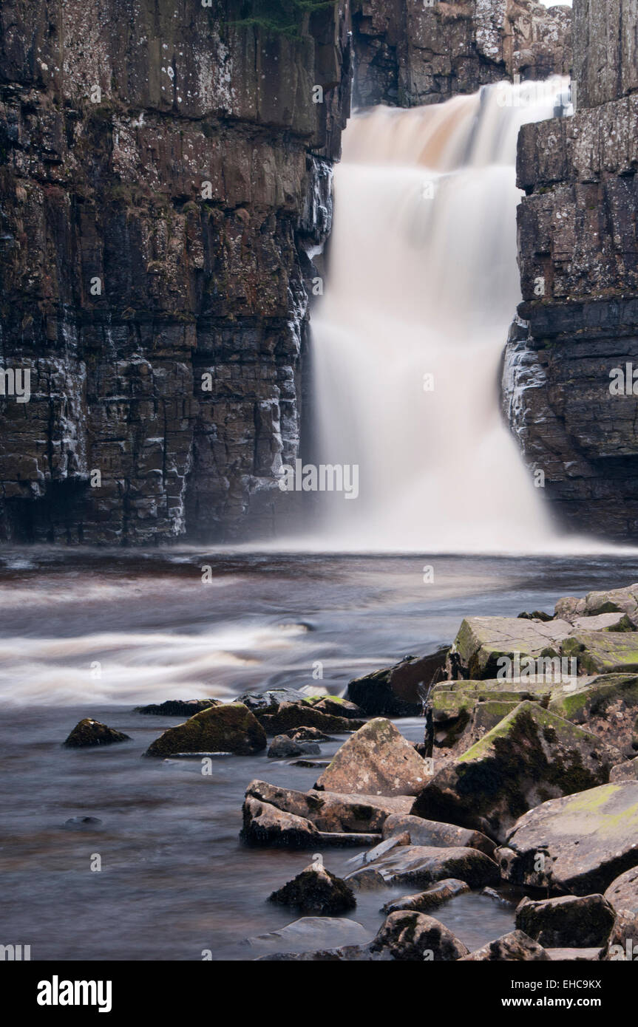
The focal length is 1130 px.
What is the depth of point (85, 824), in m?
9.602
